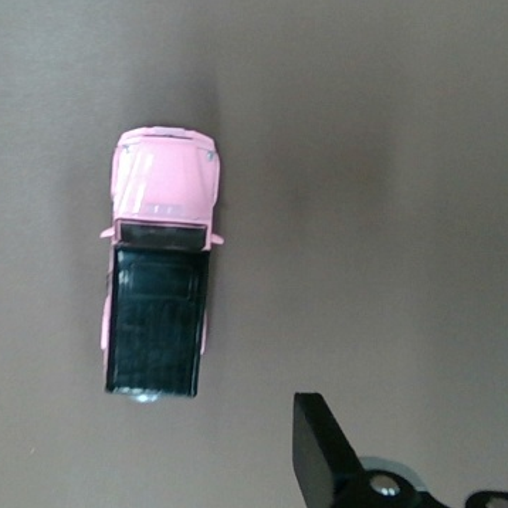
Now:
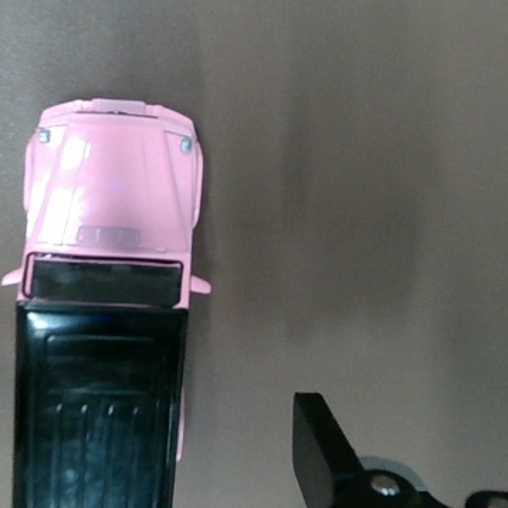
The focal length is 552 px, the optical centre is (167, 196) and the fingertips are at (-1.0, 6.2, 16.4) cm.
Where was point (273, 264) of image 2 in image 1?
[268, 233]
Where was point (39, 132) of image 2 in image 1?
[121, 147]
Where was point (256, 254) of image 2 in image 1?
[256, 226]
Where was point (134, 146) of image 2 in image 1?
[178, 156]
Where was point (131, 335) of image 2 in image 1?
[177, 264]
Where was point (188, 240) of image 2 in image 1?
[210, 213]
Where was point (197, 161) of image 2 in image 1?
[216, 165]
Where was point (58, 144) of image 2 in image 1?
[133, 154]
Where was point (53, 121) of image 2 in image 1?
[130, 140]
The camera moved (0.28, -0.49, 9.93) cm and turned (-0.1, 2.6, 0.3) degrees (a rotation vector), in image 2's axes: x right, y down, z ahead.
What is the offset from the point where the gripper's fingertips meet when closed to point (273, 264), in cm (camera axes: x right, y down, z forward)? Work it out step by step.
In image 1: (268, 233)
Lens distortion: small
Without the rotation = (268, 233) rotated by (0.1, -2.6, -0.3) degrees = (242, 231)
Disparity in y = 231 - 264 = -33 px
Pixels from centre = 231 - 196 = 35 px
Depth = (focal length * move down - pixels from centre * move ahead) / disparity = (552 * (-0.49) - 35 * 9.93) / (-33) = (-270.48 - 347.55) / (-33) = -618.03 / (-33) = 18.7 cm
Right of the camera = (x - centre x) * depth / focal length = (273 - 167) * 18.7 / 552 = 3.6 cm
Down from the camera = (y - centre y) * depth / focal length = (264 - 196) * 18.7 / 552 = 2.3 cm
From the fingertips = (right, down, depth) - fingertips = (3.6, 2.3, 18.7) - (-1.0, 6.2, 16.4) = (4.6, -3.9, 2.3) cm
Would closing now pinch that exact spot? no
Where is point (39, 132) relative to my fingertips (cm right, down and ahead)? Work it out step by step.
In image 1: (121, 147)
Lens distortion: small
Without the rotation = (121, 147) rotated by (0.1, -2.6, -0.3) degrees = (95, 146)
Disparity in x = 95 - 39 = 56 px
Pixels from centre = 95 - 167 = -72 px
Depth = (focal length * move right - pixels from centre * move ahead) / disparity = (552 * 0.28 - (-72) * 9.93) / 56 = (154.56 - (-714.96)) / 56 = 869.52 / 56 = 15.5 cm
Right of the camera = (x - centre x) * depth / focal length = (39 - 167) * 15.5 / 552 = -3.6 cm
Down from the camera = (y - centre y) * depth / focal length = (132 - 196) * 15.5 / 552 = -1.8 cm
From the fingertips = (right, down, depth) - fingertips = (-3.6, -1.8, 15.5) - (-1.0, 6.2, 16.4) = (-2.6, -8.0, -0.9) cm
Would closing now pinch that exact spot? no
